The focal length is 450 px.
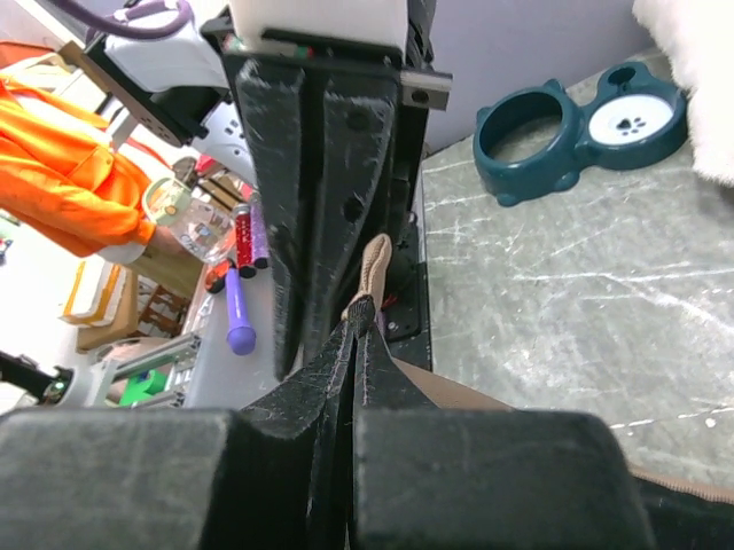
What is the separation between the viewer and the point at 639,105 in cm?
56.0

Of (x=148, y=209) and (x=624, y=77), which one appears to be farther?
(x=148, y=209)

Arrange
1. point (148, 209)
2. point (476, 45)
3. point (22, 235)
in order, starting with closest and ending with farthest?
point (476, 45) → point (148, 209) → point (22, 235)

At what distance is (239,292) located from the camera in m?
0.86

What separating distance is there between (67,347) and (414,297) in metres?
2.14

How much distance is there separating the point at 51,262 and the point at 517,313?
2433mm

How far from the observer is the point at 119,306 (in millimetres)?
2026

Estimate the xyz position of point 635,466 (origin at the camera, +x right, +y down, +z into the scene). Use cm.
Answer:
(22.3, 16.6, 38.1)

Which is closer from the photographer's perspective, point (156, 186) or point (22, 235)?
point (156, 186)

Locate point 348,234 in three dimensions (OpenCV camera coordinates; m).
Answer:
(-0.010, -0.014, 0.167)

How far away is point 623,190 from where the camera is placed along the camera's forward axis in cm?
53.4

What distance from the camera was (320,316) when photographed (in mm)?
178

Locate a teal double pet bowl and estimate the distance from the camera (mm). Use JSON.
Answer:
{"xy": [579, 120], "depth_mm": 574}

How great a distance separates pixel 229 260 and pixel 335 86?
87.1 centimetres

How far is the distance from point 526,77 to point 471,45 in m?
0.11

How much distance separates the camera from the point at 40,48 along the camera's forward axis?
8.042ft

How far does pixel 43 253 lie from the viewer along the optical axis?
2.19 metres

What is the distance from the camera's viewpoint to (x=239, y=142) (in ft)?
1.58
